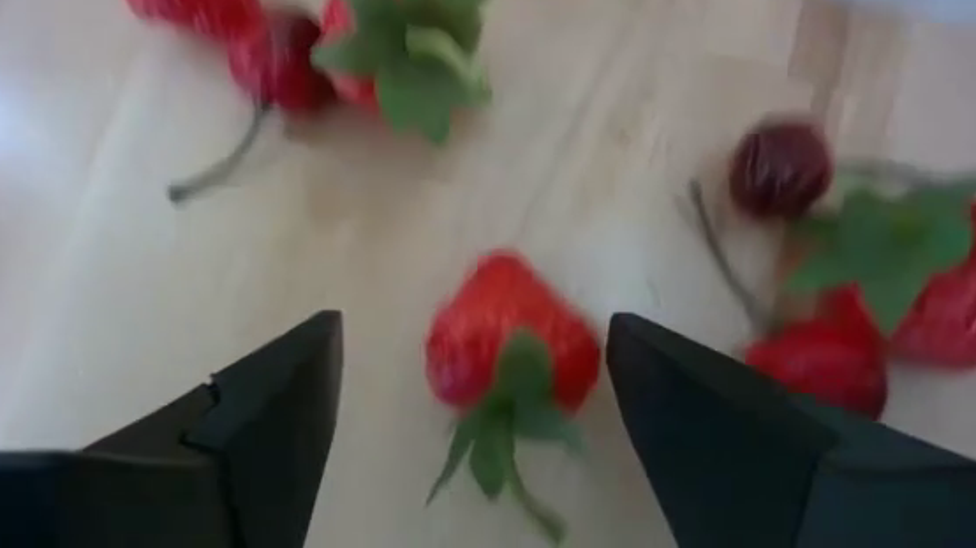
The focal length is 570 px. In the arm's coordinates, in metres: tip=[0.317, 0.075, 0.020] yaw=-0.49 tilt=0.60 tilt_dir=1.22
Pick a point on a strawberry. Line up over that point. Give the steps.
Strawberry: pixel (510, 337)
Where the gripper would land: (478, 336)
Error right in the picture ≈ 0.006 m
Error up in the picture ≈ 0.000 m
Picture right, in the arm's axes = (cos(yaw), sin(yaw)) = (cos(-0.49), sin(-0.49)) = (0.882, -0.471)
Picture up, in the arm's axes = (-sin(yaw), cos(yaw)) = (0.471, 0.882)
Move = error right × picture right + error up × picture up = 0.006 × (0.882, -0.471) + 0.000 × (0.471, 0.882) = (0.005, -0.003) m
Goal = tip + move = (0.317, 0.075) + (0.005, -0.003) = (0.322, 0.072) m
Length of the move = √(0.005² + (-0.003)²) = 0.006 m
Already lined up (within 0.02 m)? 0.006 < 0.02, so yes
